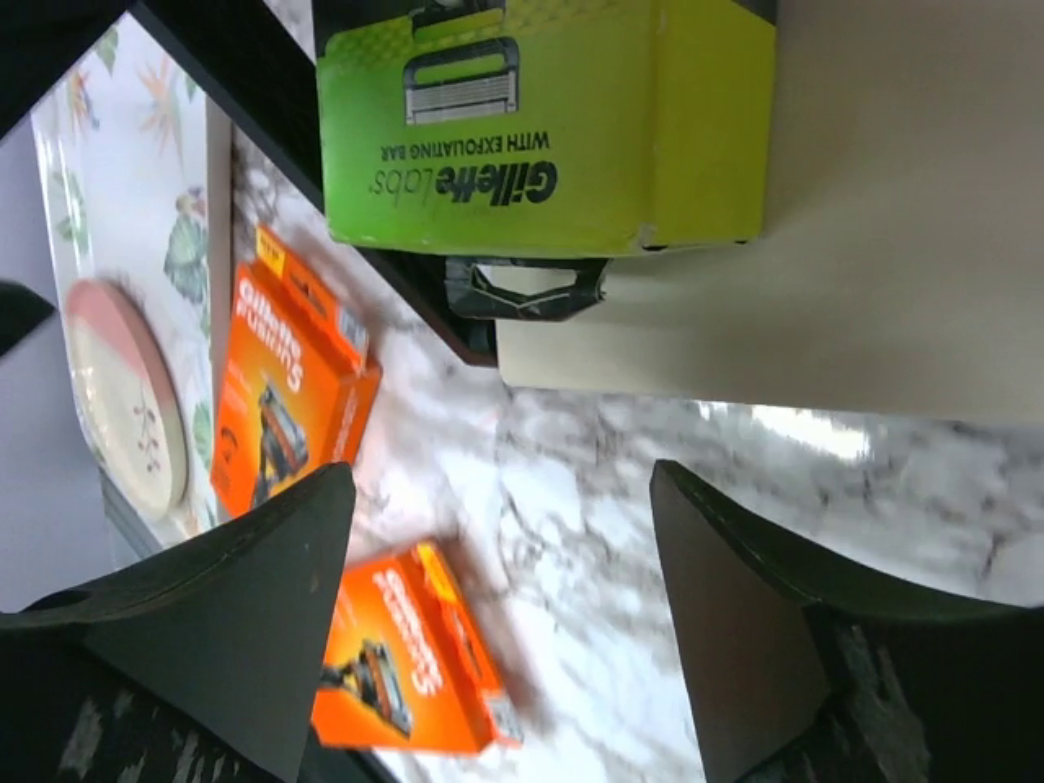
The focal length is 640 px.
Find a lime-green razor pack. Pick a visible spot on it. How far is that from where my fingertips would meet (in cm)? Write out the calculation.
Where the fingertips would meet: at (500, 479), depth ≈ 14.9 cm
Lime-green razor pack: at (547, 131), depth ≈ 11.4 cm
Ahead = object depth − fingertip depth = 11.4 − 14.9 = -3.5 cm
Right of the fingertips ≈ 1.0 cm
Down from the fingertips ≈ -6.7 cm
Distance = √(ahead² + right² + down²) = √((-3.5)² + 1.0² + (-6.7)²) = 7.6 cm
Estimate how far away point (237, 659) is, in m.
0.090
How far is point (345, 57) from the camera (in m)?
0.144
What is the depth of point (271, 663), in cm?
10.1
